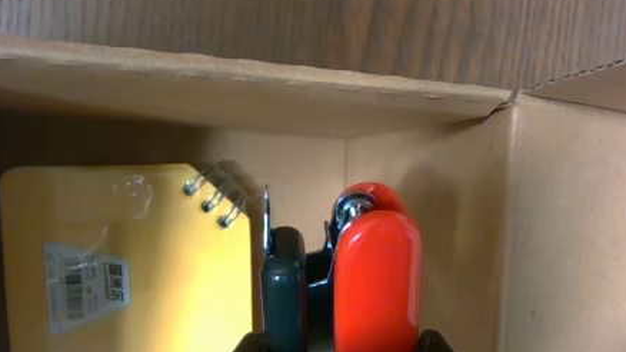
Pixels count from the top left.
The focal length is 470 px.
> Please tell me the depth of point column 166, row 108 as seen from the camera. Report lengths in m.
0.131 meters.
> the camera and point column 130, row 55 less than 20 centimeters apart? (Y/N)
Y.
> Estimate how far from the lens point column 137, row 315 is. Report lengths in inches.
6.5 inches.
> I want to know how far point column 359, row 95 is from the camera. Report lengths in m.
0.102 meters.
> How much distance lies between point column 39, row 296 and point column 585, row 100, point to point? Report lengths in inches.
6.9 inches.
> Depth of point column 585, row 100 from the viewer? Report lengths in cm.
11.5 centimeters.
